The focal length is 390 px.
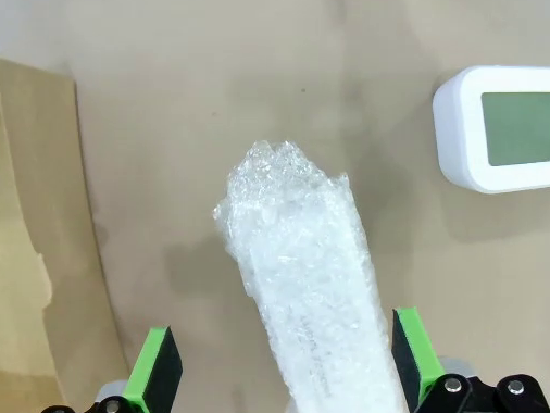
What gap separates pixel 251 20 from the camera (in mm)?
233

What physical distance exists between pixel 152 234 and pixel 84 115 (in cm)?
9.6

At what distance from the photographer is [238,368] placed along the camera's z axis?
263mm

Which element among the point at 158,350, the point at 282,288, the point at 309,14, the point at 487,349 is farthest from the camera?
the point at 487,349

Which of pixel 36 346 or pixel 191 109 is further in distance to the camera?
pixel 36 346

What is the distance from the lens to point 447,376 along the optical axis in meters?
0.095

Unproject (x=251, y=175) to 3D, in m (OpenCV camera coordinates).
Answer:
(-0.010, -0.013, 0.169)

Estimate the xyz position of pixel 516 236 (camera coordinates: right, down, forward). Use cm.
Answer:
(17.0, 2.0, 24.1)

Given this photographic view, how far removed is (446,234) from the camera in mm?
244

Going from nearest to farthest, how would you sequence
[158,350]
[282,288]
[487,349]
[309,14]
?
1. [158,350]
2. [282,288]
3. [309,14]
4. [487,349]

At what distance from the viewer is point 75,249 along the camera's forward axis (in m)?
0.226

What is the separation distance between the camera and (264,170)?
0.552ft

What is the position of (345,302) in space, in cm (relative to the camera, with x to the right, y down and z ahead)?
(3.2, 4.3, 17.3)

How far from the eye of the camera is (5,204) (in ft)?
0.832

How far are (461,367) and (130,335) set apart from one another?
0.233 m

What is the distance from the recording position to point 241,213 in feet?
0.558

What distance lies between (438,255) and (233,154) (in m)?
0.150

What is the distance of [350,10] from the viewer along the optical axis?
9.03 inches

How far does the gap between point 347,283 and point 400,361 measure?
0.054 meters

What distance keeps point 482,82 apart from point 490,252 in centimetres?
12.1

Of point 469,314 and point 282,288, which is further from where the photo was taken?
point 469,314

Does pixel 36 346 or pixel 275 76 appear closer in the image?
pixel 275 76

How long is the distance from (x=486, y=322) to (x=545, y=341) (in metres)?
0.066
